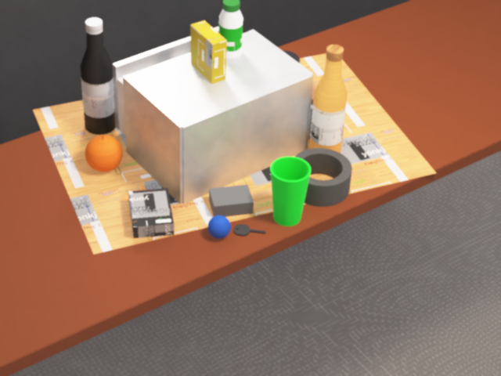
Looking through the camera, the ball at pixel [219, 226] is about 1.9 metres away.
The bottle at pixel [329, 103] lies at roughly 2.0 metres from the camera.
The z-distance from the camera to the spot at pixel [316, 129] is 2.0 metres.
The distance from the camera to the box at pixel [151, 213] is 1.9 metres.
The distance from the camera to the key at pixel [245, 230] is 1.9 metres.
